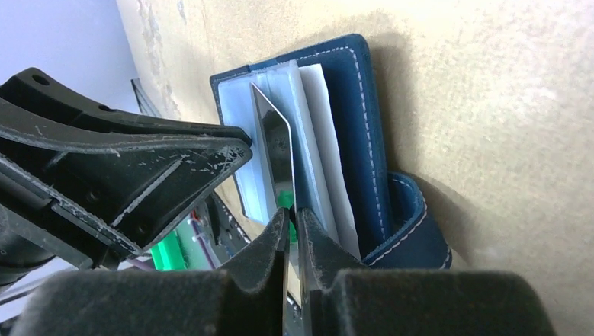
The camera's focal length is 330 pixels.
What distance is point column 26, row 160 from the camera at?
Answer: approximately 14.4 centimeters
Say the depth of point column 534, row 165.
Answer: approximately 7.3 centimeters
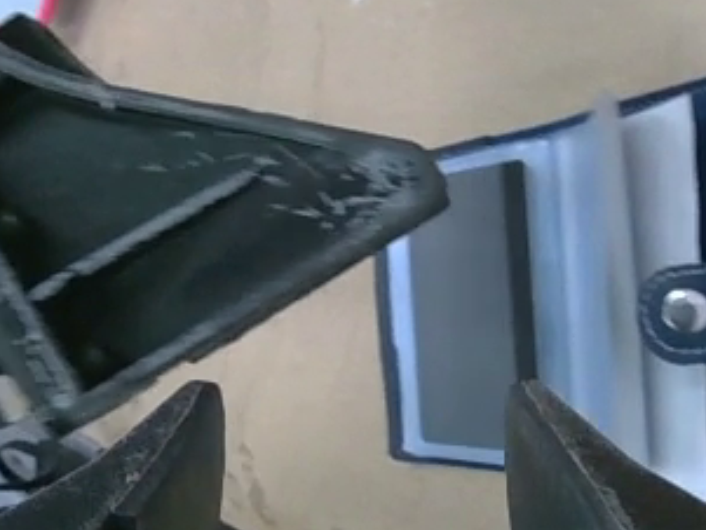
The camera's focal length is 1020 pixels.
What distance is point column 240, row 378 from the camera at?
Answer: approximately 44.3 centimeters
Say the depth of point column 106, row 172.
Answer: approximately 19.9 centimeters
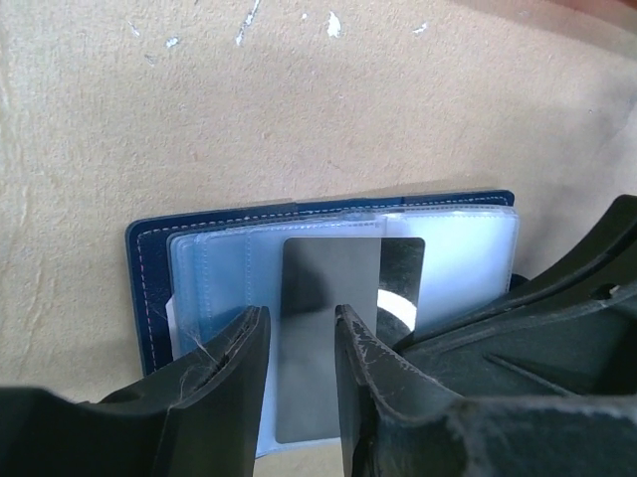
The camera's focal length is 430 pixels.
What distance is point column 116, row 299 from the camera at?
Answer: approximately 13.5 centimeters
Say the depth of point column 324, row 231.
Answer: approximately 14.9 centimeters
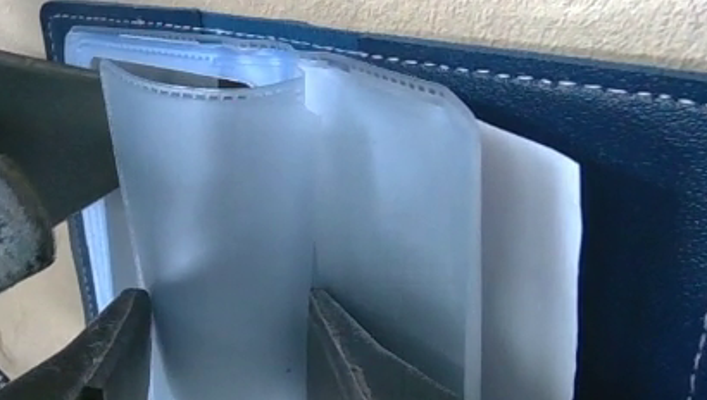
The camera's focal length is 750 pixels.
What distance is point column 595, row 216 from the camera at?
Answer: approximately 10.4 centimeters
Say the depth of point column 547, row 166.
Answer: approximately 10.1 centimeters
